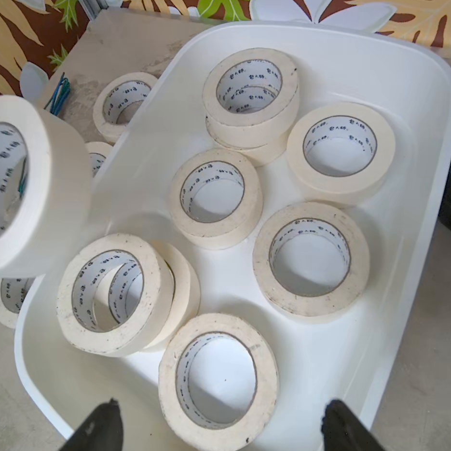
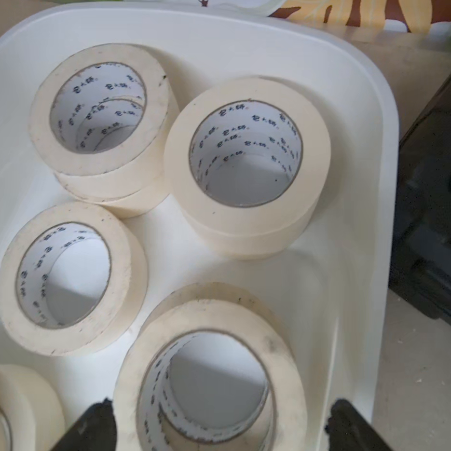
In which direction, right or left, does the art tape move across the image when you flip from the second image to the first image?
right
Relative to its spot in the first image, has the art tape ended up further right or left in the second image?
left
